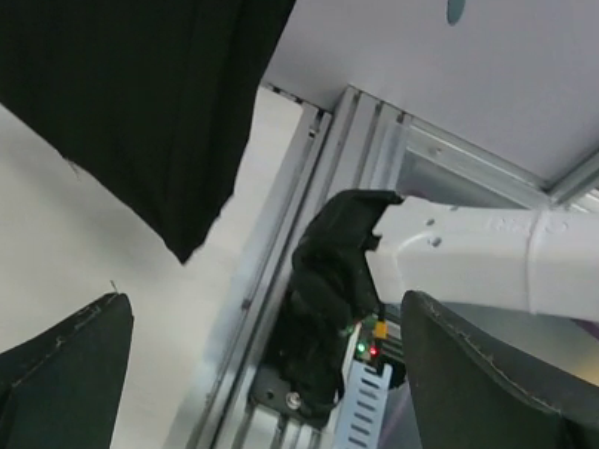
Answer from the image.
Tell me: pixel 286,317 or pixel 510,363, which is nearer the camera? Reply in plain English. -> Of pixel 286,317 and pixel 510,363, the lower depth value goes to pixel 510,363.
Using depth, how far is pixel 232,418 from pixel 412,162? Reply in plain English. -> Pixel 232,418 and pixel 412,162 sit about 37.5cm from each other.
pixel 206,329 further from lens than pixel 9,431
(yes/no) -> Yes
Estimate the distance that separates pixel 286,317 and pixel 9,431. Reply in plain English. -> The straight-line distance between pixel 286,317 and pixel 9,431 is 43.6cm.
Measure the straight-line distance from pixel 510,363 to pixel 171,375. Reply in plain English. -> distance from pixel 510,363 to pixel 171,375 is roughly 40.6cm
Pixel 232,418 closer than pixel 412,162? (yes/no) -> Yes
